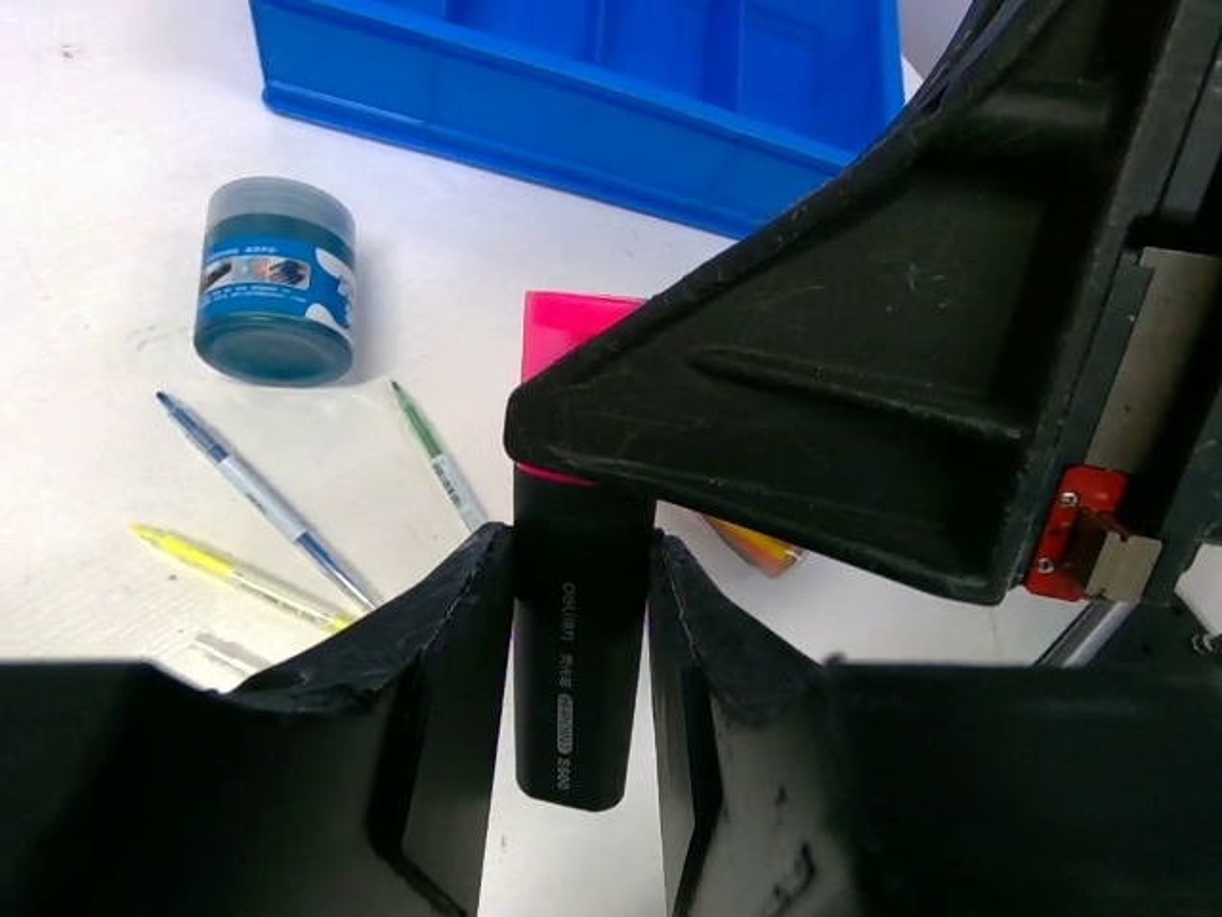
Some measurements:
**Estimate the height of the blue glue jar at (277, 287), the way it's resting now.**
I'd say 63mm.

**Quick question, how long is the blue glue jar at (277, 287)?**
Roughly 88mm at its longest.

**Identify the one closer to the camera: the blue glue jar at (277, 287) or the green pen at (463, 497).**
The blue glue jar is nearer.

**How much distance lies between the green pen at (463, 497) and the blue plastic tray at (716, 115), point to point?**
Approximately 228mm.

